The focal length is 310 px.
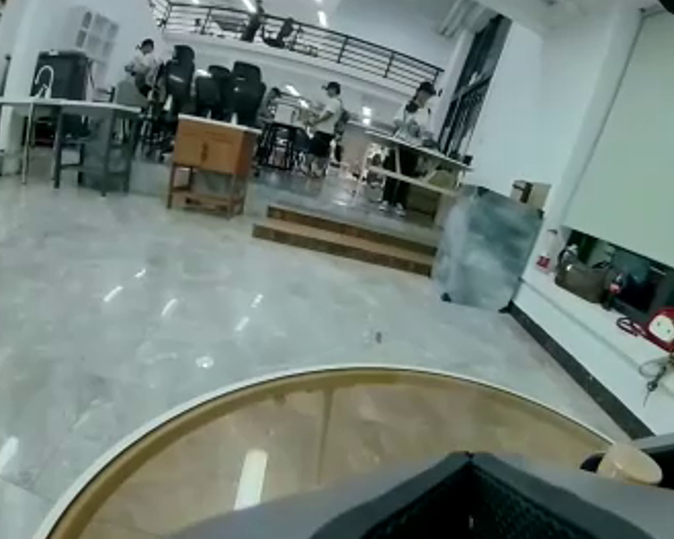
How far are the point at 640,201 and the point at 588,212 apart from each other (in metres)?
0.38

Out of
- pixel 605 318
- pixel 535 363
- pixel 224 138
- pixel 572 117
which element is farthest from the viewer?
pixel 224 138

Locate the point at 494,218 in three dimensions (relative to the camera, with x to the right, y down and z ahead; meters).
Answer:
(0.953, -0.344, 1.750)

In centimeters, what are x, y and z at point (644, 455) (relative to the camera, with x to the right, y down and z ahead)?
(13.3, 8.8, 7.8)

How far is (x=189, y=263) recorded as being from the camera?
1.74 m

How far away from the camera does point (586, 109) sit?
1.47m

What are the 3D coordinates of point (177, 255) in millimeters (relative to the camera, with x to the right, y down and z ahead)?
(-900, -88, 1814)

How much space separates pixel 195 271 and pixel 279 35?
20.398 ft

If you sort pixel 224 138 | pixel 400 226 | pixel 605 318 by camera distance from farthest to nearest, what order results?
pixel 400 226 > pixel 224 138 > pixel 605 318

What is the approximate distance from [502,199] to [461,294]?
26.59 inches

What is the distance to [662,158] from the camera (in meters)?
0.98

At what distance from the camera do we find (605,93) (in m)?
1.40

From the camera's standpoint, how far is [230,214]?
283.8cm

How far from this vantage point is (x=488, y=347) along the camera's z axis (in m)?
1.41

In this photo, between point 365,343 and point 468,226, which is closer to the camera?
point 365,343

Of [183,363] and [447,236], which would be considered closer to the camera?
[183,363]

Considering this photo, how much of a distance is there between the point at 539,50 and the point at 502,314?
2.62 m

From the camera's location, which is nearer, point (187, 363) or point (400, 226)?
point (187, 363)

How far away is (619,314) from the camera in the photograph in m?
1.16

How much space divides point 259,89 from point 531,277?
10.106 feet

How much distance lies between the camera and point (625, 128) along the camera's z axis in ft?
4.16

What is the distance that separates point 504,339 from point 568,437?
1.40m

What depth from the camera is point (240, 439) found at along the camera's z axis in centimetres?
28.2
